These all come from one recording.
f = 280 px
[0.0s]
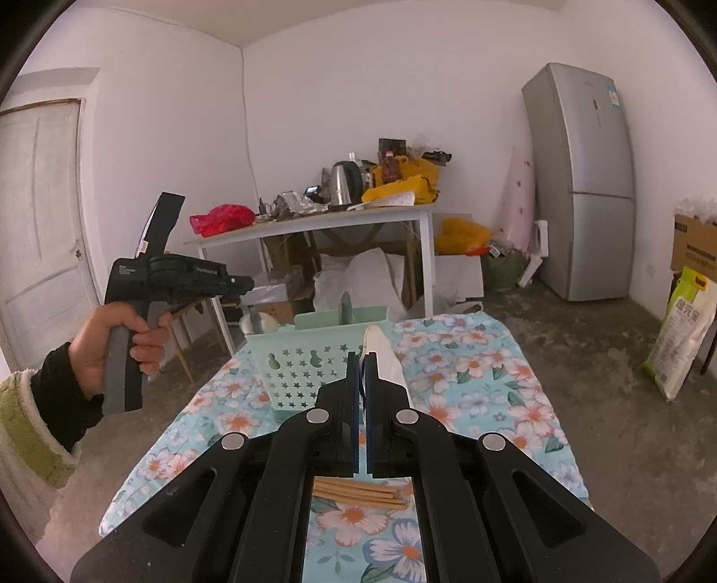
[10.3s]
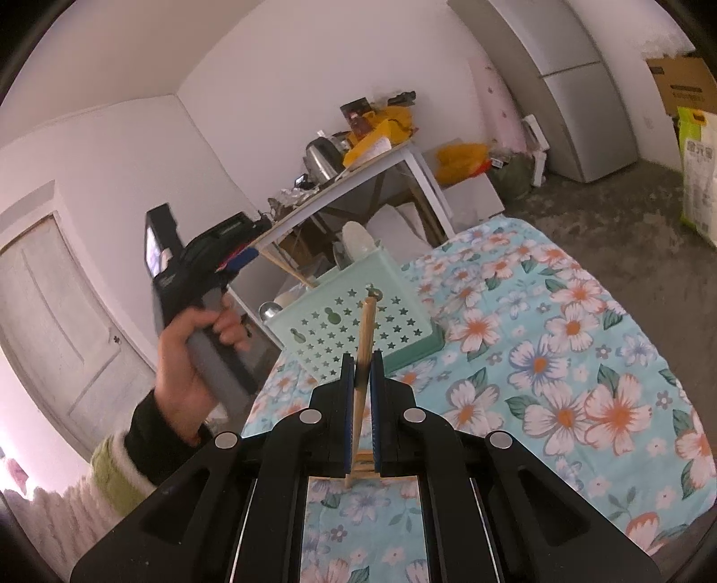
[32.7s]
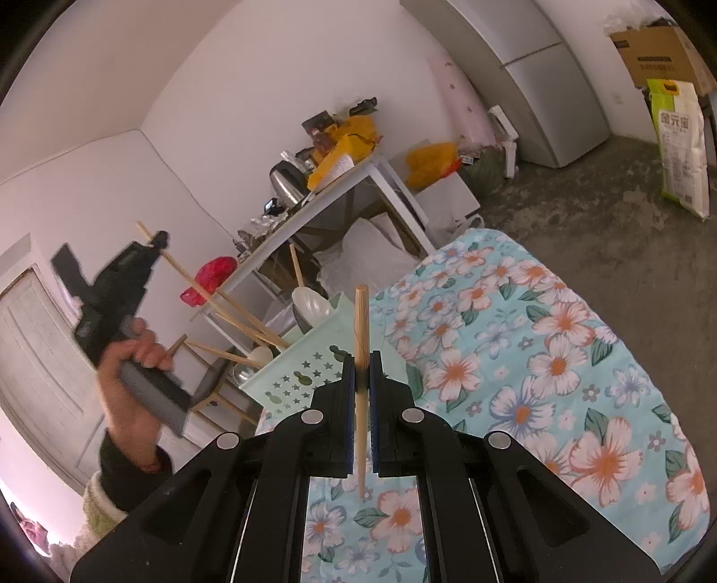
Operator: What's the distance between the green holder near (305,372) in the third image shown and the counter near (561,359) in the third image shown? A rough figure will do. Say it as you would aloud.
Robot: twenty-seven centimetres
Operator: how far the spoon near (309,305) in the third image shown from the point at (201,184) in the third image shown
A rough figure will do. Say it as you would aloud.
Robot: two hundred sixty centimetres
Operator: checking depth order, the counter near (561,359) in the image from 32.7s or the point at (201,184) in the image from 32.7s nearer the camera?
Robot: the counter near (561,359) in the image from 32.7s
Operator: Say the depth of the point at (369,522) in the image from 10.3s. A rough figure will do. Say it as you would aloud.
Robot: eighteen centimetres
